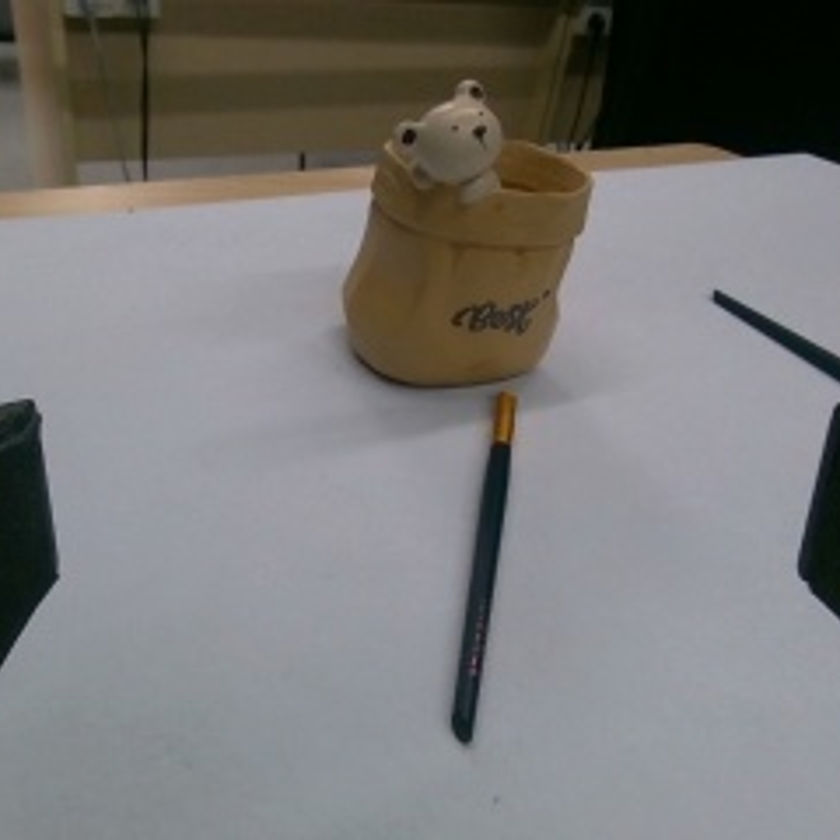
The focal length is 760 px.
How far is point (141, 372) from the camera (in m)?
0.280
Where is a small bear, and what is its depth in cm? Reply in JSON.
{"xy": [453, 141], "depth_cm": 23.2}
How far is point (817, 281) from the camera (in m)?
0.424
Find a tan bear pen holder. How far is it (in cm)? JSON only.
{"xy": [456, 271], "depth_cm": 26.1}
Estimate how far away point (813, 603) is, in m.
0.216
